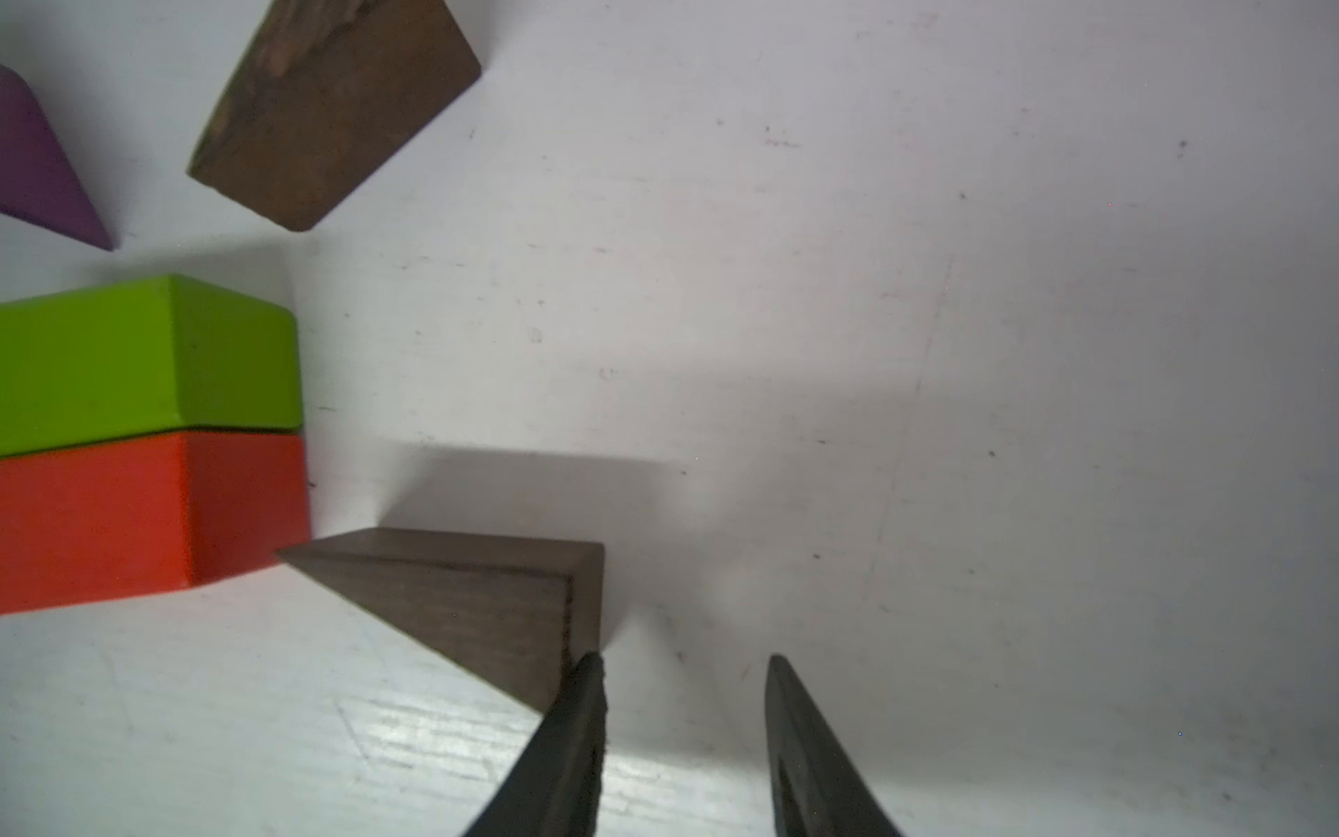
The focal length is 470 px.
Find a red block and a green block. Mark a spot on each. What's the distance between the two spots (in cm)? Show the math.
Red block: at (164, 513), depth ≈ 9.3 cm
Green block: at (164, 353), depth ≈ 9.4 cm
Difference in the image plane ≈ 3.0 cm
Depth difference = 9.4 - 9.3 = 0.1 cm
Total distance = sqrt(difference in the image plane^2 + depth difference^2) = sqrt(3.0^2 + 0.1^2) = 3.0 cm
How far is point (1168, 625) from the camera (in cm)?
11.1
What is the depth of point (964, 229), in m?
0.119
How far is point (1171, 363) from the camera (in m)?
0.115
